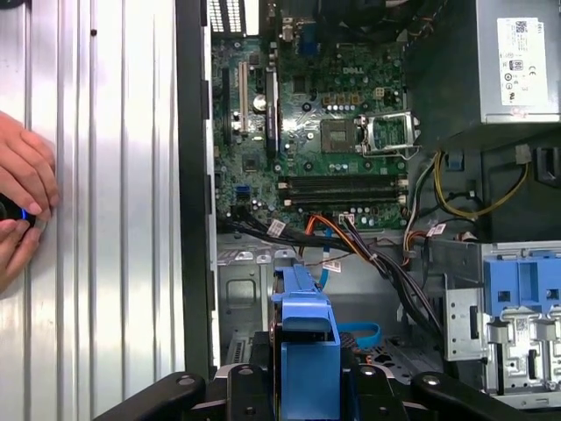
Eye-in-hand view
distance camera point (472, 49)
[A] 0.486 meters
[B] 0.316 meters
B
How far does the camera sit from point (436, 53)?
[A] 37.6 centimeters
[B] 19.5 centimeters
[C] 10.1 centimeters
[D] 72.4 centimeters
A
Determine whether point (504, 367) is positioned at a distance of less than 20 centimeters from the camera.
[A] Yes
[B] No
B
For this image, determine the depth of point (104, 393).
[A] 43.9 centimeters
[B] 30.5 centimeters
A
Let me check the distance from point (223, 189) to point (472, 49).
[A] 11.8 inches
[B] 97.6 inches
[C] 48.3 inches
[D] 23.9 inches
A
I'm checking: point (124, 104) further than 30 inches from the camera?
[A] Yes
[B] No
B
